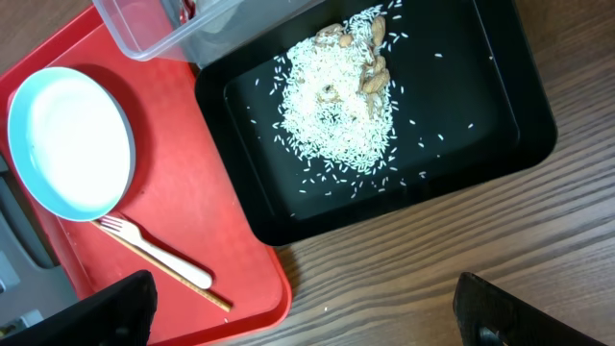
[request] From the tips of the fingers, how far forward along the approach axis is the plate at (71, 140) in centimeters? Number only.
[reply] 29.3
[request] How much should the hand move in the plane at right angles to the fingers to point right at the black tray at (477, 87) in centimeters?
[reply] 15.0 right, then 2.6 up
[request] left or right for the white fork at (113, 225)
[reply] left
[request] What's the lateral misalignment of the plate at (71, 140) relative to the jaws in centimeters?
[reply] 29.3 left
[request] How far in the gripper's pointing direction does the black tray lie beyond the fingertips in centimeters? Number only.
[reply] 20.8
